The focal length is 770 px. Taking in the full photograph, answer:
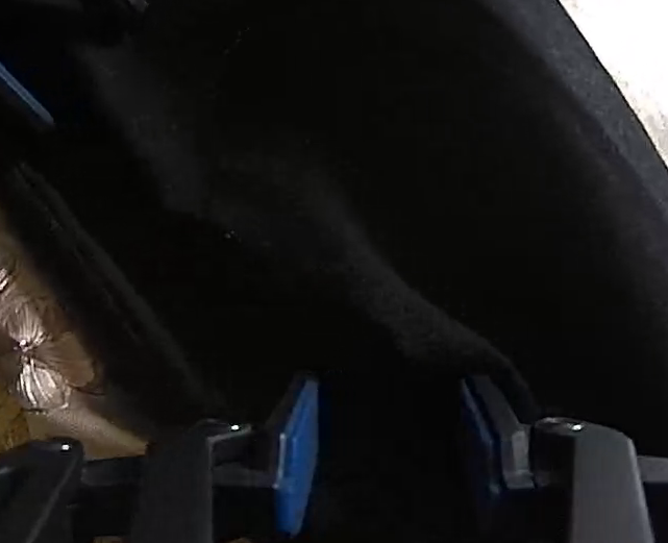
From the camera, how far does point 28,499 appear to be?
0.08m

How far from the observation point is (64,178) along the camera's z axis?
0.581ft

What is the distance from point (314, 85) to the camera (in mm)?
177

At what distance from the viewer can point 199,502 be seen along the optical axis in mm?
79

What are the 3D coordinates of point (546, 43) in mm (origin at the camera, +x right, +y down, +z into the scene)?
(52, -55, 179)

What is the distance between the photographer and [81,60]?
18.5 centimetres

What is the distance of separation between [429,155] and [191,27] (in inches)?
2.67

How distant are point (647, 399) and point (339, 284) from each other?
67 millimetres

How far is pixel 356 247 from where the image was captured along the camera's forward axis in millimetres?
160

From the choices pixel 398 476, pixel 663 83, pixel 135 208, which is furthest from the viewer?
pixel 663 83

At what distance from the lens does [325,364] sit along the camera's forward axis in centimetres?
15.3

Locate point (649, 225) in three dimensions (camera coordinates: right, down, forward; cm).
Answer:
(6.9, -0.9, 16.1)

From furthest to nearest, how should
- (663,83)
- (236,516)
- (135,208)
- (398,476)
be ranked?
(663,83) > (135,208) > (398,476) > (236,516)

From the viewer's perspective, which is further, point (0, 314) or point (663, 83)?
point (663, 83)

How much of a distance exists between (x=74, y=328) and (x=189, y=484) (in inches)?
3.62

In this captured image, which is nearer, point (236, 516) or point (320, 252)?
point (236, 516)

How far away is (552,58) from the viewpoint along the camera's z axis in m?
0.18

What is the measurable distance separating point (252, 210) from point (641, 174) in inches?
3.55

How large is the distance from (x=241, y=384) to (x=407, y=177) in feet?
0.19

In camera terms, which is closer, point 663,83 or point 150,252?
point 150,252

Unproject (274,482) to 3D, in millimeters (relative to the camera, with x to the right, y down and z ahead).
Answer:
(-8, 27, 96)

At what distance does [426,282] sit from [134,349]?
0.06 m

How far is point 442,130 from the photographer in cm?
16.9
